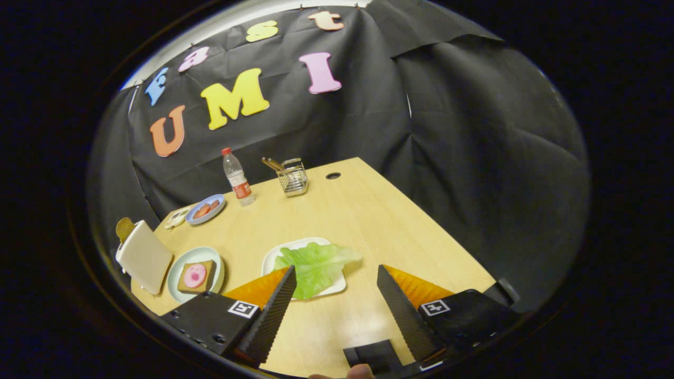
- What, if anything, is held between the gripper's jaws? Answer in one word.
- Nothing
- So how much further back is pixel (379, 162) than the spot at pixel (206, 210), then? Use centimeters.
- Roughly 44.6 centimetres
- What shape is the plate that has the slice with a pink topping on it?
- The plate is round.
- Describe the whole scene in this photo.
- A gripper with two open jaws is over a light wooden table set with plates of food, including a green leaf and a slice with a pink topping. A plastic bottle with a red cap and a wire basket stand farther back on the table. Behind it hangs a black cloth decorated with colorful letters.
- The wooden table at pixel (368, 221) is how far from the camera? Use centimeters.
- Roughly 34.6 centimetres
